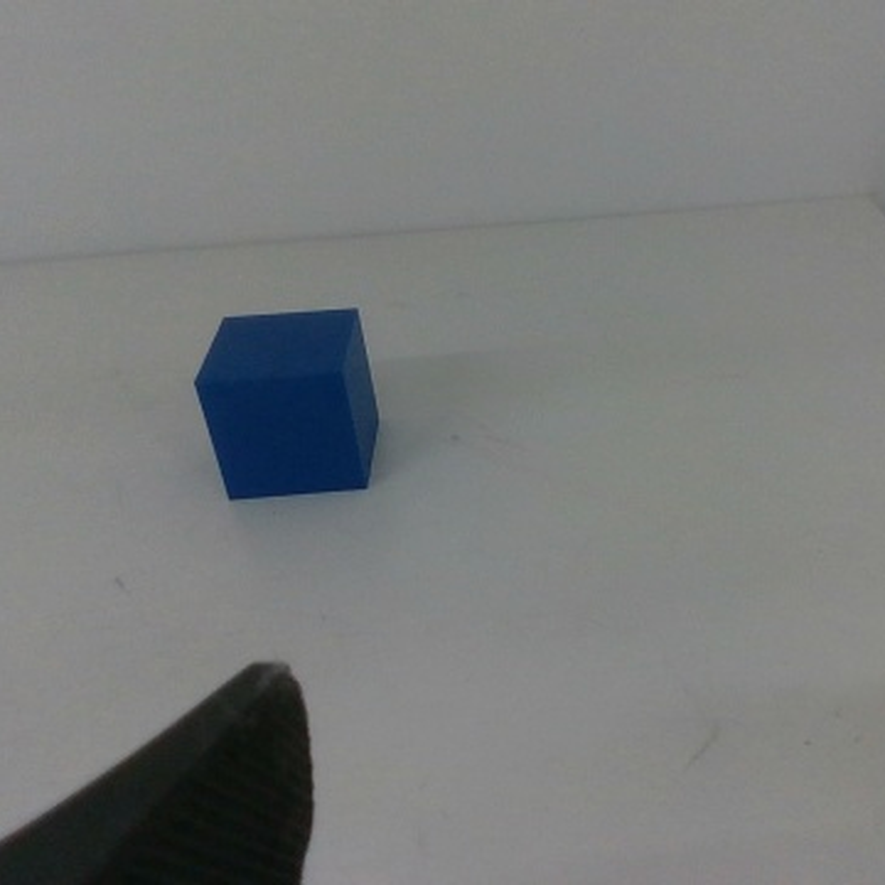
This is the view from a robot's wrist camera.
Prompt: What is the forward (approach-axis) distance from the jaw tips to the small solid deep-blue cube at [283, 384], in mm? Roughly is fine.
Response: 268

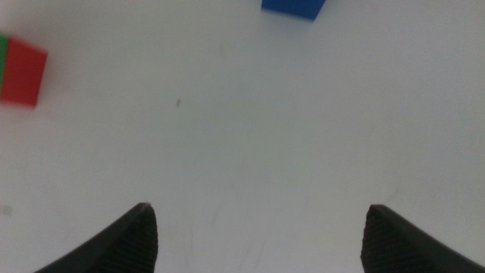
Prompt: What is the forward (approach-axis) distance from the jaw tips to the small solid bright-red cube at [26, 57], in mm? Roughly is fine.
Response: 193

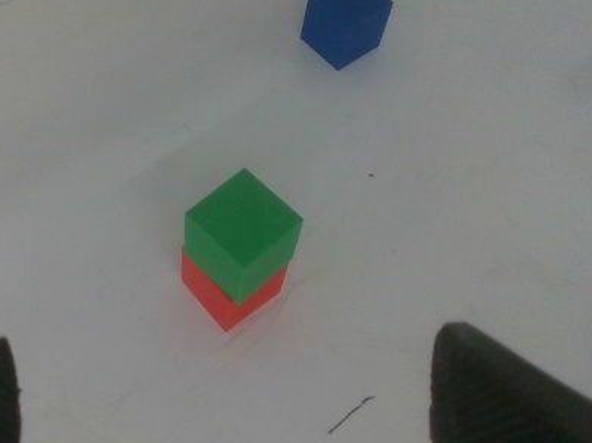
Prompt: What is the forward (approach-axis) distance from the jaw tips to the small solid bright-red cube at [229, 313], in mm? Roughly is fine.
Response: 286

